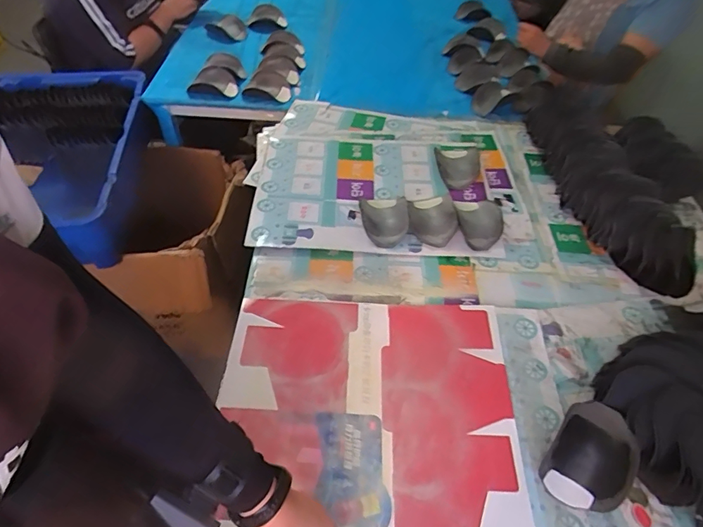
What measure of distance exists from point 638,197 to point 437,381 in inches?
24.59

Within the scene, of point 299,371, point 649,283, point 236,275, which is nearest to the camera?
point 299,371

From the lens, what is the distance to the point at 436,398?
2.403 feet

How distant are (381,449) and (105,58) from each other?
1.667 meters

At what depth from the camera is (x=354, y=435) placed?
694mm

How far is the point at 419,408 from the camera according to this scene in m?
0.720

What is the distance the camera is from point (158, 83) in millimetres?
1414

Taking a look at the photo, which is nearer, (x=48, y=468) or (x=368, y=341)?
(x=48, y=468)

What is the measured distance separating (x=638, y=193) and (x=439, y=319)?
537 mm

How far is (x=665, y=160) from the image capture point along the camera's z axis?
114.0 cm

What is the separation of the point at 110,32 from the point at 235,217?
0.860 meters

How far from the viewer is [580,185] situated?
3.350 feet

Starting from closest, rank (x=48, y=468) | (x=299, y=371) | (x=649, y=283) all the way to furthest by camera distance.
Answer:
(x=48, y=468) < (x=299, y=371) < (x=649, y=283)

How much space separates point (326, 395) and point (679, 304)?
2.387 feet

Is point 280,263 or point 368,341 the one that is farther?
point 280,263

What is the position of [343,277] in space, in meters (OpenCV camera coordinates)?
(-0.017, 0.028, 0.903)

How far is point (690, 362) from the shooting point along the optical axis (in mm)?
689

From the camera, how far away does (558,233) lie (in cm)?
104.3

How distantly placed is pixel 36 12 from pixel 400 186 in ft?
5.271

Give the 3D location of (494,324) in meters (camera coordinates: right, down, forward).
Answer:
(0.259, 0.110, 0.826)

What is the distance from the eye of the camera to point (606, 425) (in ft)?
2.118

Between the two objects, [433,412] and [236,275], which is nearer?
[433,412]

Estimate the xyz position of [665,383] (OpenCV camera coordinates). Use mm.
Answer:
(451, 173, 655)
